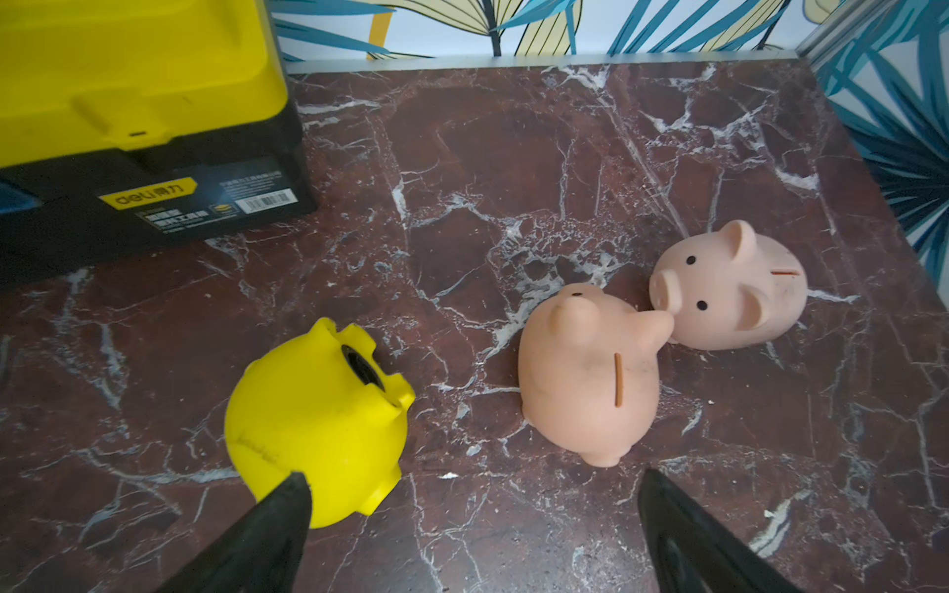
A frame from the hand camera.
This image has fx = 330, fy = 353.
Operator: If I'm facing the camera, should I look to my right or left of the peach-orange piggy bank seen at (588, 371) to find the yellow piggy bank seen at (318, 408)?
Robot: right
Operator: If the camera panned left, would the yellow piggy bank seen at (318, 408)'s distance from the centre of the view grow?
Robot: no
